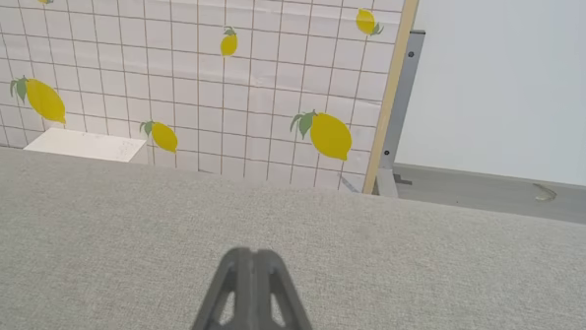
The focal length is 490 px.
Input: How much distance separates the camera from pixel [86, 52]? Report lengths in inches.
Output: 36.2 inches
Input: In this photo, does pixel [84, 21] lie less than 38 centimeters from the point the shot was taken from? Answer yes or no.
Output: No
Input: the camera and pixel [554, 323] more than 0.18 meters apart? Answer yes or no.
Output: Yes
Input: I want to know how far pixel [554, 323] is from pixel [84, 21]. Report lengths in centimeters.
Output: 87.4 centimeters
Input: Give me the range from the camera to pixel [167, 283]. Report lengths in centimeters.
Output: 30.9 centimeters
